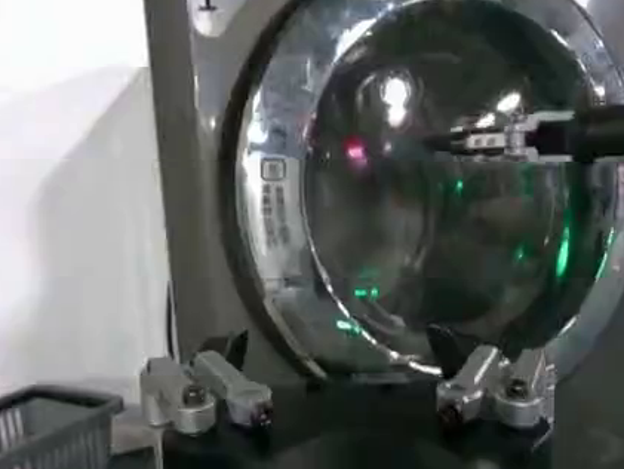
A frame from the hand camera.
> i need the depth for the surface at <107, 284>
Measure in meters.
1.34 m
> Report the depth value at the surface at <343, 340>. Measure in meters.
0.52 m
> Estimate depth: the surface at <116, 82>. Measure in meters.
1.39 m
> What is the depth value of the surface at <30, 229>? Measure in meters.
1.30 m
